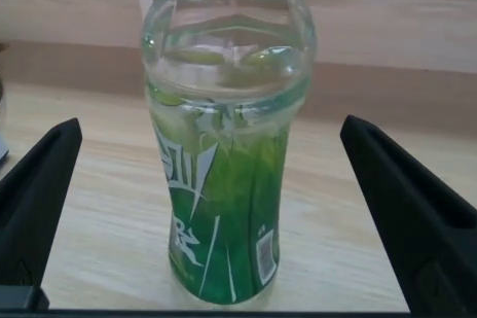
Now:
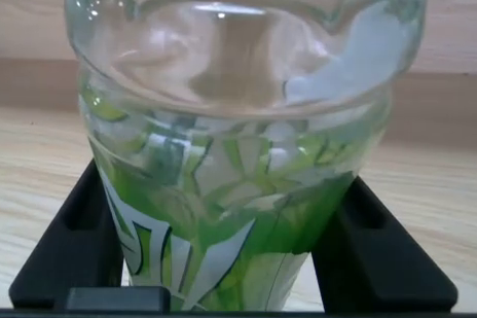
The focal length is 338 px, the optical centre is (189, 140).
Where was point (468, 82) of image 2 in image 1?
[423, 77]
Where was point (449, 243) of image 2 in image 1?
hidden
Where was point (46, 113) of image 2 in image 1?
[70, 90]
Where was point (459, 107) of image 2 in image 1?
[411, 97]
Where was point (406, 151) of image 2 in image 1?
hidden
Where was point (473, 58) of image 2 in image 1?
[428, 56]
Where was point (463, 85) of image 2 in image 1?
[418, 79]
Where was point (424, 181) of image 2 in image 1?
hidden
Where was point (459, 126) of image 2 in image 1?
[407, 111]
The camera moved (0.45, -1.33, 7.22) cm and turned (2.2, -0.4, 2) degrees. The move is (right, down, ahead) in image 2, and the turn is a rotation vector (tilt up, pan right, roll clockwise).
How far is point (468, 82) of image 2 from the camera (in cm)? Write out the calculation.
Same point in image 1: (423, 77)
Lens distortion: small
Corrected for the turn = (423, 77) rotated by (-2.2, 0.4, -2) degrees = (423, 82)
Shift in x = 423 − 468 = -45 px
Pixels from centre = 423 − 189 = 234 px
Depth = (focal length × move right − pixels from centre × move ahead) / shift = (338 × 0.45 − 234 × 7.22) / (-45) = (152.1 − 1689.48) / (-45) = -1537.38 / (-45) = 34.2 cm
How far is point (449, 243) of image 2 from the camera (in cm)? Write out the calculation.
Same point in image 1: hidden, so can't triangulate
Depth by eye ≈ 20.6 cm
